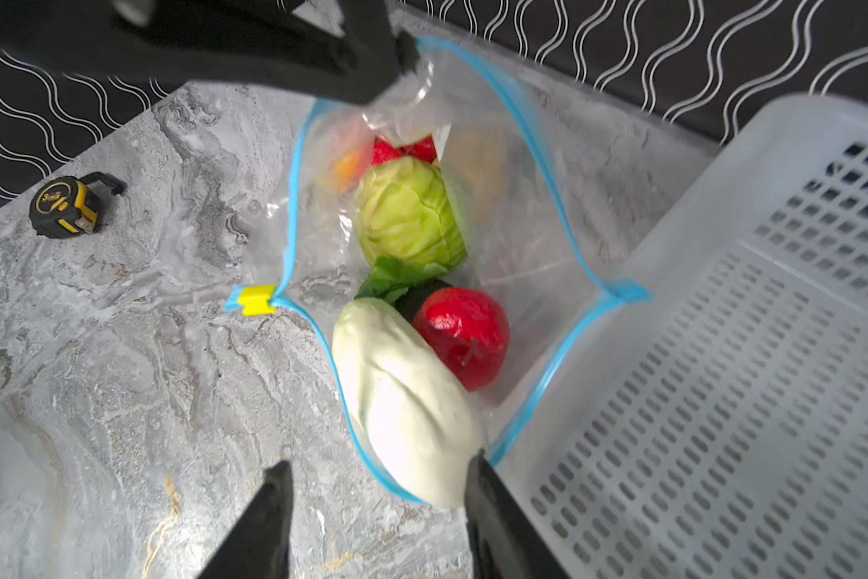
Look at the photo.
To pick up the green cabbage at pixel [404, 221], how wide is it across in m?
I'd put it at 0.073 metres.
How far do you reckon the tape measure at pixel [64, 207] is from the green cabbage at pixel [404, 221] in m?
Approximately 0.378 metres.
what is distance of the light white vegetable to the camera
Measure in m.
The depth is 0.151 metres.
